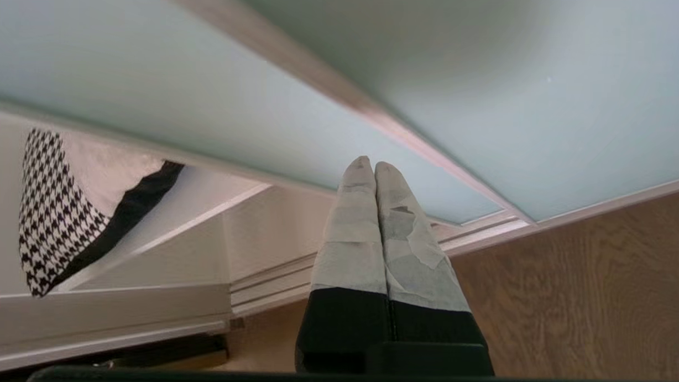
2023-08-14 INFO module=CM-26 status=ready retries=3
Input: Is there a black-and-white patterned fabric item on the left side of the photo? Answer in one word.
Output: Yes
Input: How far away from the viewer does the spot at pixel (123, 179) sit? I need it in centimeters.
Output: 42.3 cm
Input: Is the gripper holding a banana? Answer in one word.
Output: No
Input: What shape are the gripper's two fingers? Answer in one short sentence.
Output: They are long and taper to narrow, rounded tips.
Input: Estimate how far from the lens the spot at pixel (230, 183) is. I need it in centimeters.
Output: 44.8 cm
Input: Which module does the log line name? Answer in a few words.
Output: Module CM-26
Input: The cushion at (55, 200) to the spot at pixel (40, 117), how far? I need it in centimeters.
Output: 43.1 cm
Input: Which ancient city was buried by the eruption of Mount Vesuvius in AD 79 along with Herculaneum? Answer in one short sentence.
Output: The city of Pompeii was buried by that eruption.
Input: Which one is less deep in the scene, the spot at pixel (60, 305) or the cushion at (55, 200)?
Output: the cushion at (55, 200)
